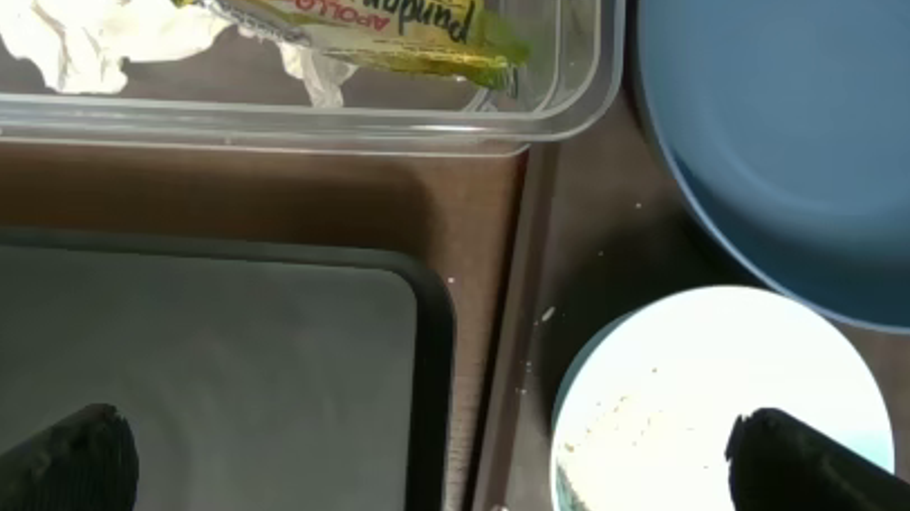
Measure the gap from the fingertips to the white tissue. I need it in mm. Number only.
211
